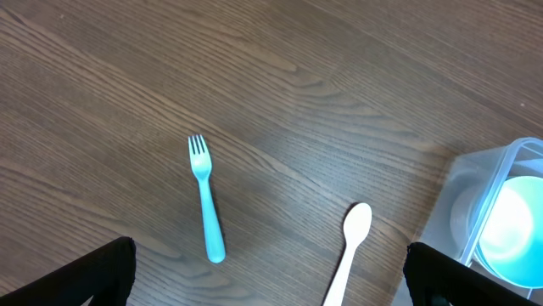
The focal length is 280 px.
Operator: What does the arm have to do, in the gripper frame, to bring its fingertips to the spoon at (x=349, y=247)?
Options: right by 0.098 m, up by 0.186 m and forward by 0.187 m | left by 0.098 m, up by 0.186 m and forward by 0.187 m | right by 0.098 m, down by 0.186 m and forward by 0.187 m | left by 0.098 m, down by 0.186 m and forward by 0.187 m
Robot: right by 0.098 m, down by 0.186 m and forward by 0.187 m
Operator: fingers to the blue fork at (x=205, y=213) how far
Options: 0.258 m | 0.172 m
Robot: 0.258 m
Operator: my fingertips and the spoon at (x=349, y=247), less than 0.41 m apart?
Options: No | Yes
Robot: Yes
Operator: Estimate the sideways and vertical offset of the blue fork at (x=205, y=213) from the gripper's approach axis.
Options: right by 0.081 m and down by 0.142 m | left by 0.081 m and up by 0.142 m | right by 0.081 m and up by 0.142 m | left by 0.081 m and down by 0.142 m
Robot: left by 0.081 m and down by 0.142 m
